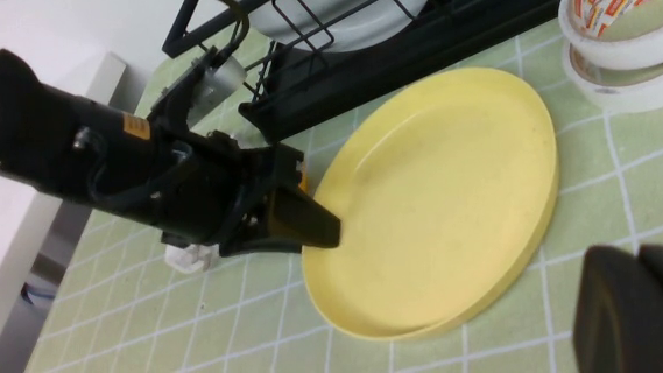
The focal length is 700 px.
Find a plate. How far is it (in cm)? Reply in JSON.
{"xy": [441, 187], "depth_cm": 45.4}
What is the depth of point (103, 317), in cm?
63.6
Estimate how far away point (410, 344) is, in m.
0.40
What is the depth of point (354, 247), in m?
0.47
